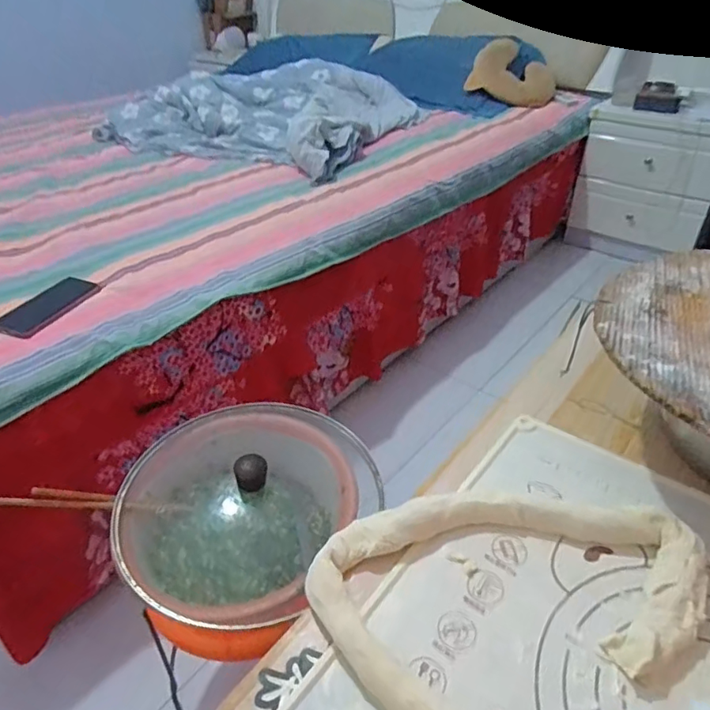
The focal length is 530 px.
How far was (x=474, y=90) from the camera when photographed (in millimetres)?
1865

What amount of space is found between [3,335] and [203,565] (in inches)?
19.56

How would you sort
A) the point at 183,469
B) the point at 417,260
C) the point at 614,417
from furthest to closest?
the point at 417,260 > the point at 183,469 > the point at 614,417

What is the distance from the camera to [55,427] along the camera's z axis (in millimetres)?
791

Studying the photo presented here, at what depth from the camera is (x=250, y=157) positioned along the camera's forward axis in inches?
56.21

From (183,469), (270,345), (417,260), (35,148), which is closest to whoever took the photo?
(183,469)

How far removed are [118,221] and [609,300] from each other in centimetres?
100.7

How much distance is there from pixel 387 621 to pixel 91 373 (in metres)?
0.601

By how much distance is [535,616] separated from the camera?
1.358 ft

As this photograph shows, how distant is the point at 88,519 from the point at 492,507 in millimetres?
705

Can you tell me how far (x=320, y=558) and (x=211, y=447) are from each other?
36.7 centimetres

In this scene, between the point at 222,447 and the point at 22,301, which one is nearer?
the point at 222,447

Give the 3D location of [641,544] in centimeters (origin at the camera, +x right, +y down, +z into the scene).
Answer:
(24.6, 16.3, 45.3)

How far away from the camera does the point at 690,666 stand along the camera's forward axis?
378 mm

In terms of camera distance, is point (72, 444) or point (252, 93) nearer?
point (72, 444)

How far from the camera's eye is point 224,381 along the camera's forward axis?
1008mm

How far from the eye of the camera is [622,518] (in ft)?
1.496

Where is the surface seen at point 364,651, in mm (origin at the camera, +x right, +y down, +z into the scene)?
(6, 209, 373)

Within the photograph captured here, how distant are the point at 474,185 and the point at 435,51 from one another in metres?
0.803

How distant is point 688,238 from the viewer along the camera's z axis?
5.865ft

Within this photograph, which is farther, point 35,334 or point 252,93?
point 252,93

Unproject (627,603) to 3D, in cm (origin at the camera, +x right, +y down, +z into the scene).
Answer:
(21.6, 19.7, 41.7)

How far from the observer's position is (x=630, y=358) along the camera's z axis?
46.7cm
